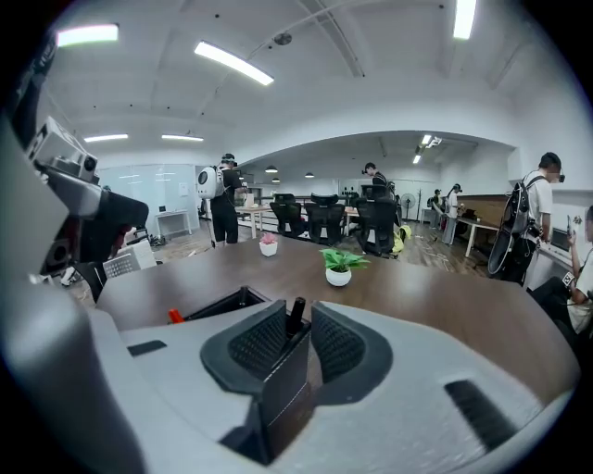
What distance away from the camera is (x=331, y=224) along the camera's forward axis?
6.111 feet

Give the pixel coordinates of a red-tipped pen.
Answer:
[172,317]

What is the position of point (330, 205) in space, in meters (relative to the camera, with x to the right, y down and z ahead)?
(0.399, -0.335, 1.672)

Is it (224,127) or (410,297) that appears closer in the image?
(410,297)

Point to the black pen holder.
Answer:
(285, 383)

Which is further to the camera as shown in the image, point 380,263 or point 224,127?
point 224,127

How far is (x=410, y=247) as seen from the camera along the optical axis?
2580 mm

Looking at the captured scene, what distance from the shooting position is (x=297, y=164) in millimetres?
4785

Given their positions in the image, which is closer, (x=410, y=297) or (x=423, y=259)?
(x=410, y=297)

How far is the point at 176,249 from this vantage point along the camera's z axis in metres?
2.754

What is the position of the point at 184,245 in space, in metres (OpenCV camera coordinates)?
(-2.885, 0.323, 2.996)

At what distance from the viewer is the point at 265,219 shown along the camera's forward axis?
4.682m

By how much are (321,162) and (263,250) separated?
473.1cm

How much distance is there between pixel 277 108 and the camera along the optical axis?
2.806 m

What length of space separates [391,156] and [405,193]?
145.2 cm

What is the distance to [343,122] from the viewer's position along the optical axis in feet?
7.038

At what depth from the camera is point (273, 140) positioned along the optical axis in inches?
124.80

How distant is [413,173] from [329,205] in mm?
4676

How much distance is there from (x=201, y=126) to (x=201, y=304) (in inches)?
230.30
